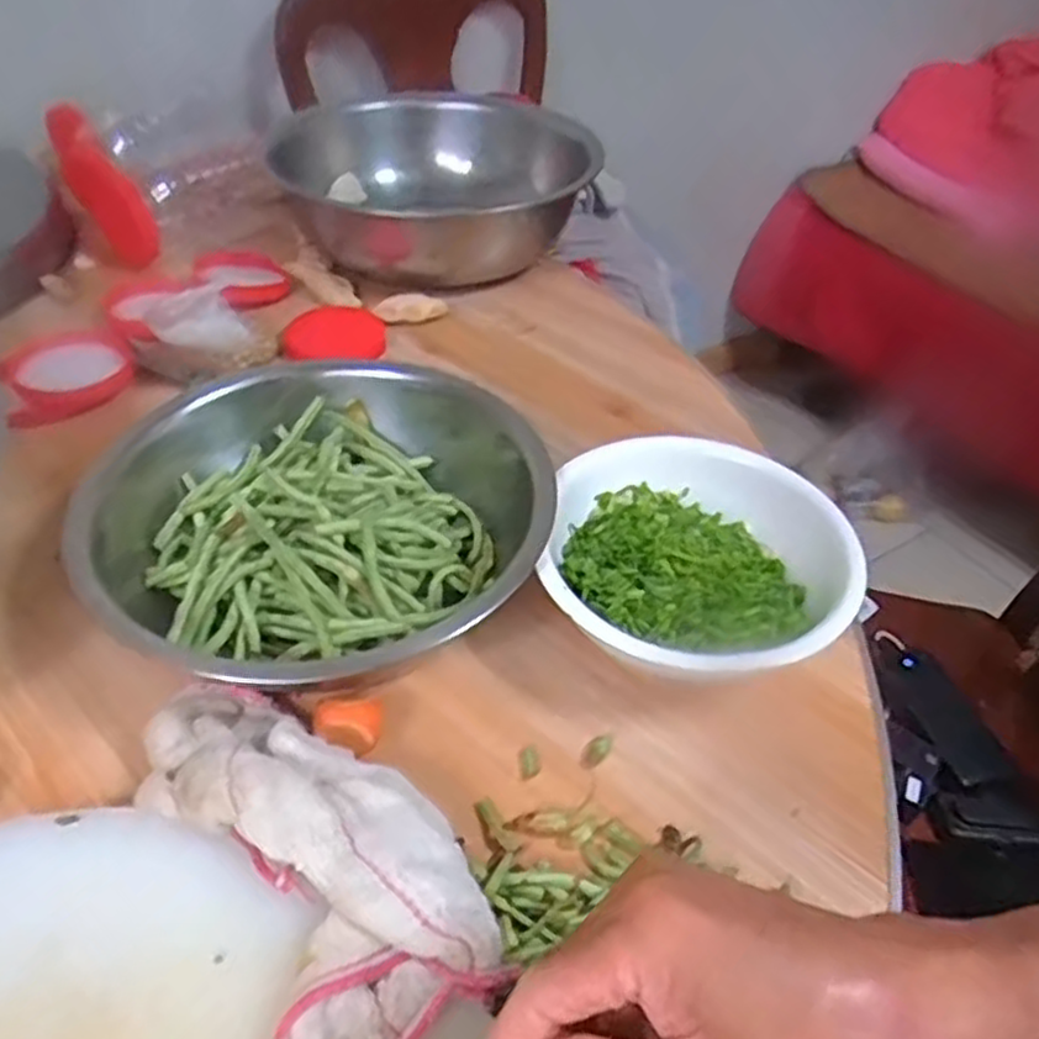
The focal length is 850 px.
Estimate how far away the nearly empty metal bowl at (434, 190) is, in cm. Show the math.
Edge pixels: (265, 160), (603, 160)
True size ≈ 34.4 cm
Size in the image = 603 - 265 = 338 px
Distance from the camera = focal length · true size / size in the image = 850 · 34.4 / 338 = 86.5 cm
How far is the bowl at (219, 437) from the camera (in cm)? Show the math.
Edge pixels: (63, 525), (552, 525)
True size ≈ 31.7 cm
Size in the image = 552 - 63 = 489 px
Distance from the camera = focal length · true size / size in the image = 850 · 31.7 / 489 = 55.1 cm
